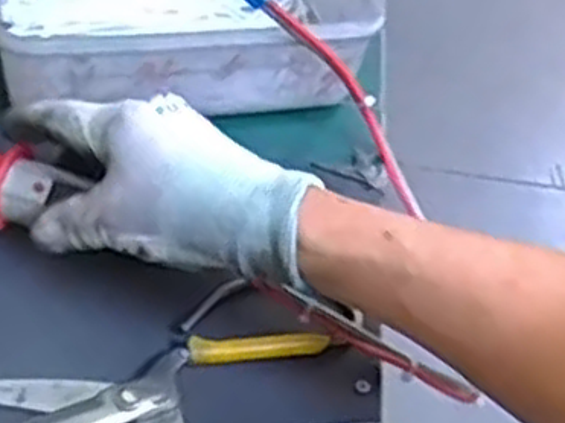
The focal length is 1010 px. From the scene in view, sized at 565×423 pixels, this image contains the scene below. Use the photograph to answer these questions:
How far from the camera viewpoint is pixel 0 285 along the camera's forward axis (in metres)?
0.488

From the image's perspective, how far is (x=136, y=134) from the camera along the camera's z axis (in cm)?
43.7

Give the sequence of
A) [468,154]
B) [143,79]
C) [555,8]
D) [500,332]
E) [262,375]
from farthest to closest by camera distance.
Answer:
[555,8] → [468,154] → [143,79] → [262,375] → [500,332]

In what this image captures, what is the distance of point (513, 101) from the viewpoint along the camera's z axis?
6.630 ft

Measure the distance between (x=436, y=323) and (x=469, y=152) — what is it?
5.269 ft

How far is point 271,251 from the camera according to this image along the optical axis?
0.418 metres

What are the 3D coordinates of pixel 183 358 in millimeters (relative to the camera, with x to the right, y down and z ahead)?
(-46, 68, 465)

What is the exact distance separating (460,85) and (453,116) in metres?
0.083

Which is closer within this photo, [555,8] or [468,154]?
[468,154]

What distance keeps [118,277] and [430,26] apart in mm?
1783

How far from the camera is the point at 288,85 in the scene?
23.42 inches

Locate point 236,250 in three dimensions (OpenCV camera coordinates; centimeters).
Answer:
(-1.9, 1.6, 42.2)

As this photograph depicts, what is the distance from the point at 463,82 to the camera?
2.155 m

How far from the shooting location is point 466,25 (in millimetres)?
2202

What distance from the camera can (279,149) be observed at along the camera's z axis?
1.934ft

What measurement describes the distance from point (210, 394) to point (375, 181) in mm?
177

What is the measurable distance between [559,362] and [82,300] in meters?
0.228

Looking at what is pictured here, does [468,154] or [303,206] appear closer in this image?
[303,206]

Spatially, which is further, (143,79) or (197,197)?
(143,79)

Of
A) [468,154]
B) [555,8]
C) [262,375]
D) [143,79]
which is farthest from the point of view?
[555,8]

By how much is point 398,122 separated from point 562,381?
1.675 m

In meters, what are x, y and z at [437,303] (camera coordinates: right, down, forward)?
(0.063, 0.037, 0.409)

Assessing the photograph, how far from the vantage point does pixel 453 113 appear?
2118mm
